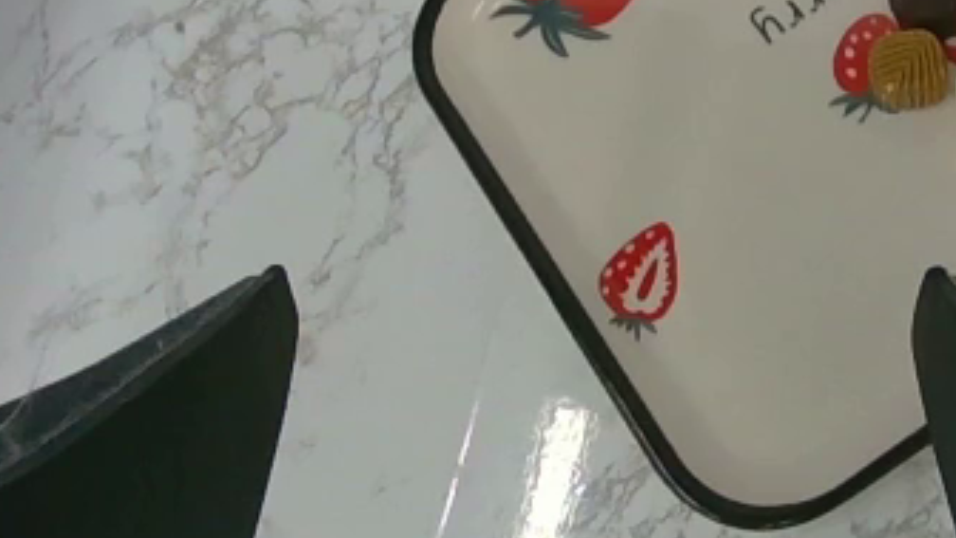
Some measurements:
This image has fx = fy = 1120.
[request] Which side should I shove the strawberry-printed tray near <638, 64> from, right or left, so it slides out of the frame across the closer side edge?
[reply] left
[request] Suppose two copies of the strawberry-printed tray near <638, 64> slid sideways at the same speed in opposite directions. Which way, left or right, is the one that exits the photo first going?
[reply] right
